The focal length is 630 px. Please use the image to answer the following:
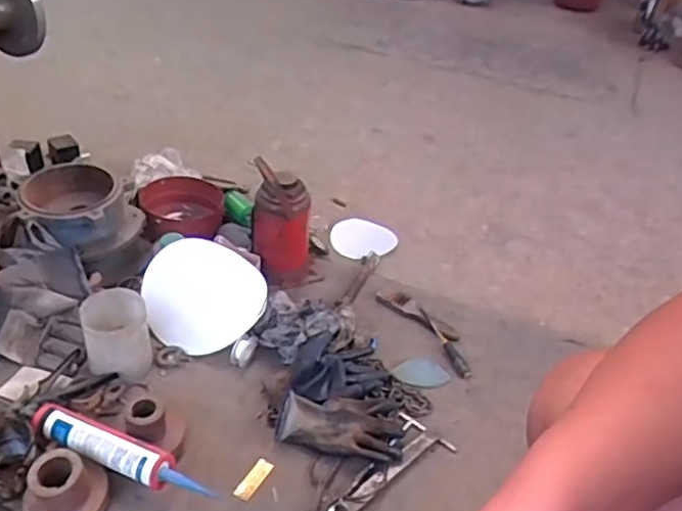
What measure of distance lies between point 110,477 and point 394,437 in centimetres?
46.8

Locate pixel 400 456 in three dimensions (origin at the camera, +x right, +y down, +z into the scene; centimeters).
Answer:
(9.9, 33.8, 106.6)

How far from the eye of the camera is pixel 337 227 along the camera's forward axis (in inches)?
65.87

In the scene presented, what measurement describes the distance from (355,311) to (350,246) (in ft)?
1.065

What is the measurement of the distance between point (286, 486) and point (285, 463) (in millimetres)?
45

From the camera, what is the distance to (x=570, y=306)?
152.7 centimetres

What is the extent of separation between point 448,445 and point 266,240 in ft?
1.942

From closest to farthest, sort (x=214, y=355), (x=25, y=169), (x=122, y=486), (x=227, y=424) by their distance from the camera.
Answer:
(x=122, y=486) < (x=227, y=424) < (x=214, y=355) < (x=25, y=169)

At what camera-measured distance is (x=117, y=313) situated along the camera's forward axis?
120.1cm

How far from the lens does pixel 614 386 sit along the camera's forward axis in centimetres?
40.4

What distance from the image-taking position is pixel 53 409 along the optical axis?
102.5 centimetres

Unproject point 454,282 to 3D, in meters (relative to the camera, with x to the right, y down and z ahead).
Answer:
(0.274, 0.065, 1.534)

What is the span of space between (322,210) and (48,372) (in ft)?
2.893

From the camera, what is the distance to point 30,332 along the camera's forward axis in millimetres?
1194

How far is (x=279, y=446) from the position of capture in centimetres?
108.3

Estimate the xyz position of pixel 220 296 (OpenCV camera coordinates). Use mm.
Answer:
(-253, 87, 1322)

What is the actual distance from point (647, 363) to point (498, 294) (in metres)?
1.119

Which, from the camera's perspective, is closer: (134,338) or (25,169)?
(134,338)

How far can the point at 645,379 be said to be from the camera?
1.296ft

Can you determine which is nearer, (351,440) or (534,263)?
(351,440)

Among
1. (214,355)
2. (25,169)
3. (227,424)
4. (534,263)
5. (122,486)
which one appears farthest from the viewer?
(534,263)

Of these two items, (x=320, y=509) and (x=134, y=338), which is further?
(x=134, y=338)

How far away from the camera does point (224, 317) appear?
1297 millimetres
